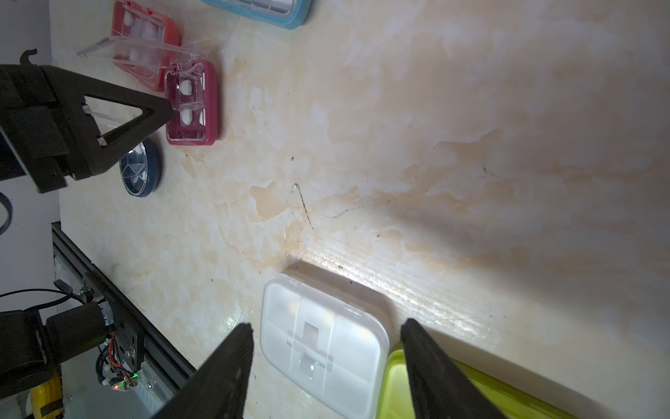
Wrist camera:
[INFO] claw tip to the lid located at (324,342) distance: 3.0 in
